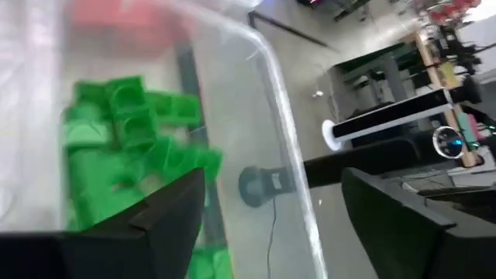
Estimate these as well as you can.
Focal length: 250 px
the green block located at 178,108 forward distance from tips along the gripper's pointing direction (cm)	19.4
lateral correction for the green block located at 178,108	left
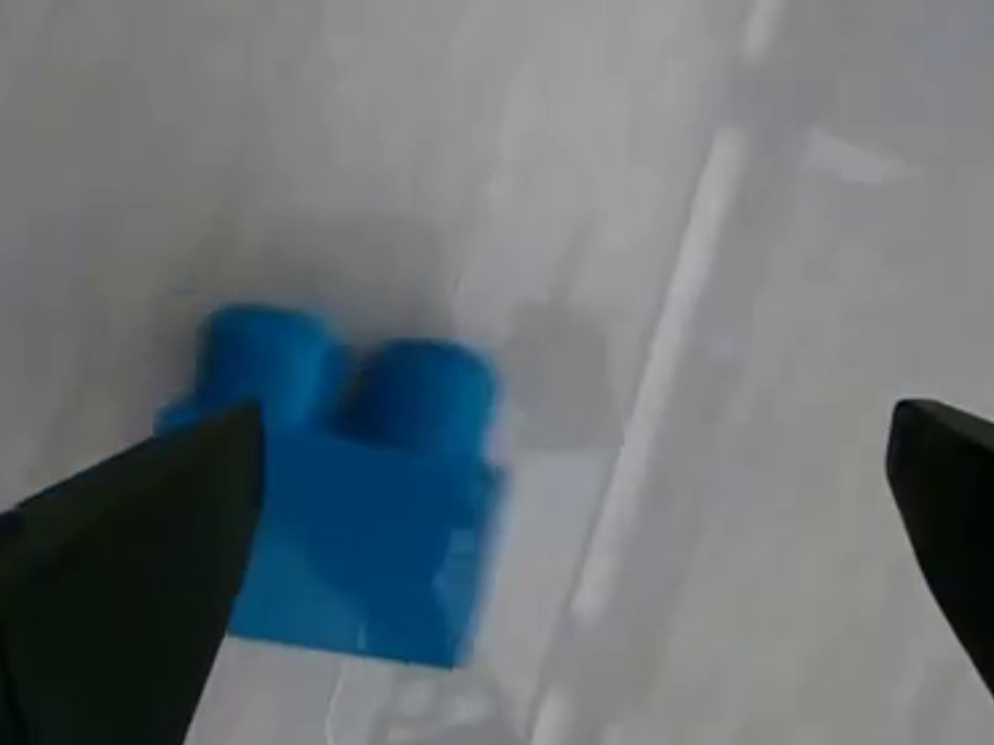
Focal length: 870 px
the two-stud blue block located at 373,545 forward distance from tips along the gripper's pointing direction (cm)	3.9
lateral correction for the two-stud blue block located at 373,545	left
